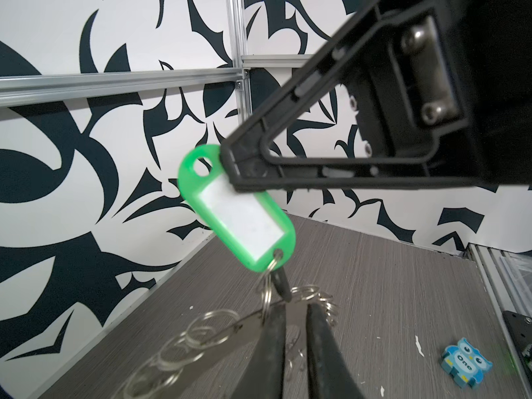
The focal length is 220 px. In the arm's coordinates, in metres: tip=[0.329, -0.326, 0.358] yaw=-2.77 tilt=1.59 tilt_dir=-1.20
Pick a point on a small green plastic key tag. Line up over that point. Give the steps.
Small green plastic key tag: pixel (249, 222)
Where the gripper would land: (292, 319)
Offset right in the picture ≈ -0.013 m
Offset up in the picture ≈ 0.004 m
Picture right, in the arm's axes = (cos(yaw), sin(yaw)) = (cos(-2.77), sin(-2.77)) = (-0.932, -0.363)
Picture up, in the arm's axes = (-sin(yaw), cos(yaw)) = (0.363, -0.932)
Move = offset right · picture right + offset up · picture up = -0.013 · (-0.932, -0.363) + 0.004 · (0.363, -0.932) = (0.014, 0.001) m
New position = tip + move = (0.329, -0.326) + (0.014, 0.001) = (0.343, -0.325) m
Distance to move = √(0.014² + 0.001²) = 0.014 m
Lined up before moving (within 0.02 m)? 0.014 < 0.02, so yes
